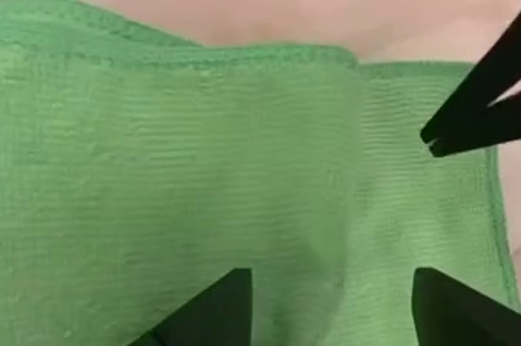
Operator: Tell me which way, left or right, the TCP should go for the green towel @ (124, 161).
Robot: Left
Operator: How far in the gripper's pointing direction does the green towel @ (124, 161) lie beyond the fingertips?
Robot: 2.6 cm
